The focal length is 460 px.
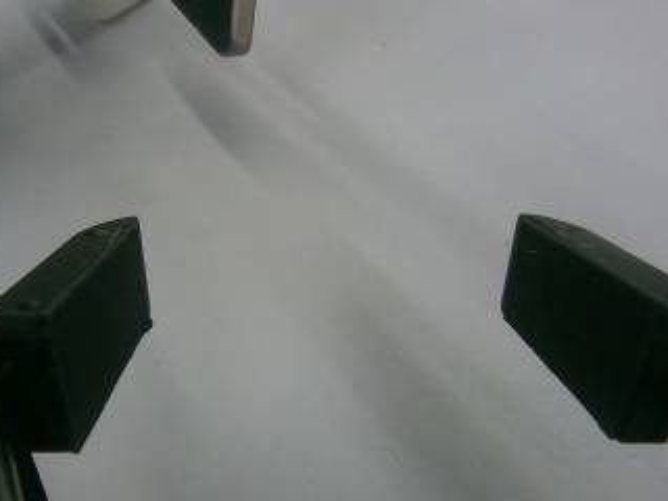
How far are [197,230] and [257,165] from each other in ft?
0.14

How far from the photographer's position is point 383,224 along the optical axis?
0.624 ft

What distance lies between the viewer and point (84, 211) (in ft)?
0.73

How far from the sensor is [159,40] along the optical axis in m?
0.29

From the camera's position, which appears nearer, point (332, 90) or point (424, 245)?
point (424, 245)

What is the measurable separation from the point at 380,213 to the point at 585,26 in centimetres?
14.5

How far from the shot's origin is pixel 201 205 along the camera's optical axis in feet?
0.69

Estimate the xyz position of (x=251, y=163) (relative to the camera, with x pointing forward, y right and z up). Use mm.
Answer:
(221, -41, 43)

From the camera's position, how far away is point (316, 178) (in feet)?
0.69

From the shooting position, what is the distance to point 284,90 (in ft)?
0.81

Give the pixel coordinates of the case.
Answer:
(218,24)

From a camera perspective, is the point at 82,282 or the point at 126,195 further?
the point at 126,195

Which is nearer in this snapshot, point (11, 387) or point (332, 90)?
point (11, 387)

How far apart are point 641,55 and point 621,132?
0.05m

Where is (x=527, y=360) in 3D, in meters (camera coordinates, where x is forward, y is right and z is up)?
(0.153, 0.062, -0.036)

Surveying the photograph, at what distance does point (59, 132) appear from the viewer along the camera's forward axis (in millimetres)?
262

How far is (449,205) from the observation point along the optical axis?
18.9cm
